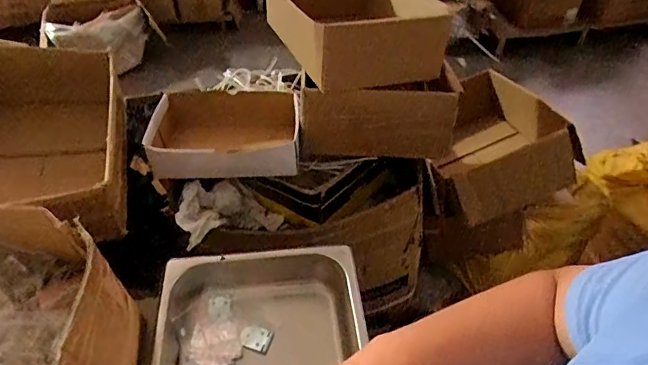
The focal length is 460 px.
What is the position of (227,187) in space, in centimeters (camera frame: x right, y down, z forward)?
(-16.5, 0.8, 77.8)

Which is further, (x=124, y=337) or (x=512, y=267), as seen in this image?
(x=512, y=267)

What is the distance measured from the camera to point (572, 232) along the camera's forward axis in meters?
1.029

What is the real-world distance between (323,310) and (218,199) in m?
0.270

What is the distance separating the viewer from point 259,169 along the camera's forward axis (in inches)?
28.51

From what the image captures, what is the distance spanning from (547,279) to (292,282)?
0.366 m

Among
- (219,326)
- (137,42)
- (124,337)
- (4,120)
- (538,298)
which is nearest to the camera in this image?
(538,298)

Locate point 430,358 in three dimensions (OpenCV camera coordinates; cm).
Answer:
(8.6, 14.2, 37.0)

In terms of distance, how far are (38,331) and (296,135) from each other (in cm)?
41.2

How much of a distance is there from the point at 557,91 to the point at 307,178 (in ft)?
5.704

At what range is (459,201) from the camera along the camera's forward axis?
0.893m

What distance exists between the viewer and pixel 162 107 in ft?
2.550

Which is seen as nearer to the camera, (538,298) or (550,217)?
(538,298)

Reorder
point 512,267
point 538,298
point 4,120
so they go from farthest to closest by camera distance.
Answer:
point 512,267, point 4,120, point 538,298

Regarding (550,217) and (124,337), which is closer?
(124,337)

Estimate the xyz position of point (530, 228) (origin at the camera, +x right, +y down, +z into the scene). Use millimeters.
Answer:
(458, 102, 1014)

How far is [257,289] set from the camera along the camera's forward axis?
664 mm

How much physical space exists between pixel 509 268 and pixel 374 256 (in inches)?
13.82

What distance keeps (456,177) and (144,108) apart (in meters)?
1.000

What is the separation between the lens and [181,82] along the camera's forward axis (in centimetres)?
272.4

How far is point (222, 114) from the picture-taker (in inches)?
31.39

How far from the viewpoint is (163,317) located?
22.82 inches

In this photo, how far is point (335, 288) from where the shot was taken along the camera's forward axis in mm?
660
